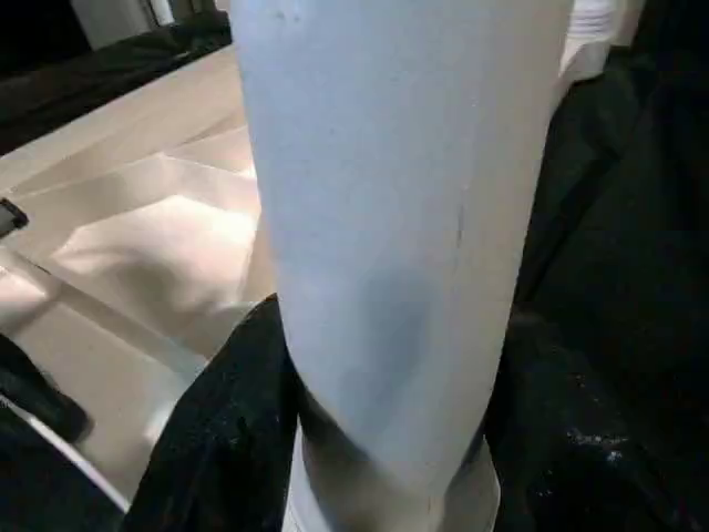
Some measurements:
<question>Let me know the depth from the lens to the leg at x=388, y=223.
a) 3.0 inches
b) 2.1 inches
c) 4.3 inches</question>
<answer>b</answer>
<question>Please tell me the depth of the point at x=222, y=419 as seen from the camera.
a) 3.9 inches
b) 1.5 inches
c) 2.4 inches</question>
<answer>c</answer>
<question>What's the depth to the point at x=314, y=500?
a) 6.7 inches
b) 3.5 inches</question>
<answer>b</answer>
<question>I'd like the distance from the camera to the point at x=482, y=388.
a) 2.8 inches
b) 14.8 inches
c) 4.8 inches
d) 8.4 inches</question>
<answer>a</answer>
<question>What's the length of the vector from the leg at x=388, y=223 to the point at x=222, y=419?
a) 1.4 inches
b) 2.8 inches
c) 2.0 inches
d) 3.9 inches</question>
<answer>a</answer>
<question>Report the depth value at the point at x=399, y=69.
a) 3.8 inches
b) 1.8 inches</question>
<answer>b</answer>
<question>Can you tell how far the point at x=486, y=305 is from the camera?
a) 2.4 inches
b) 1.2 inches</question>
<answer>a</answer>
